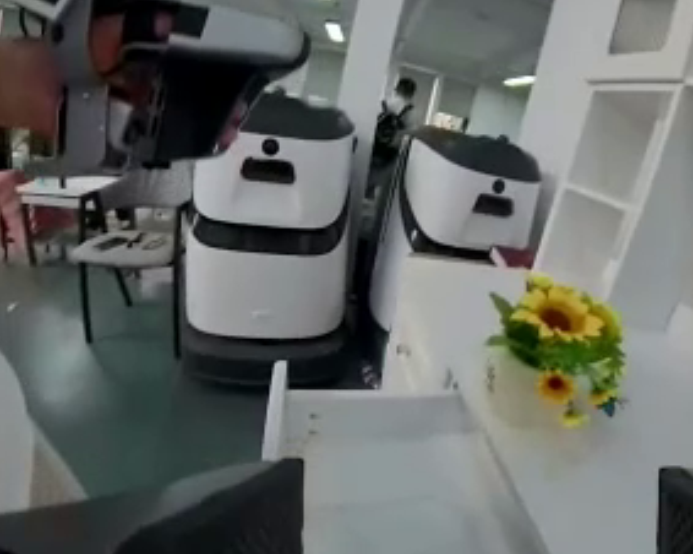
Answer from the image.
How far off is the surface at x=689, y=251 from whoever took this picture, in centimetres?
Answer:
54.1 cm.
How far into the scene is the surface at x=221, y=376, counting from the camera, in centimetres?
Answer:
137.0 cm.
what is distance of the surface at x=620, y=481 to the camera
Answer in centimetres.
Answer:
28.3 cm.
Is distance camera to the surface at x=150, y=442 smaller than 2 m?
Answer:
Yes.
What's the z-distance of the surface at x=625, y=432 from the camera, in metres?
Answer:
0.352 m.
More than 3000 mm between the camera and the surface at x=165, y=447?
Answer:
No.
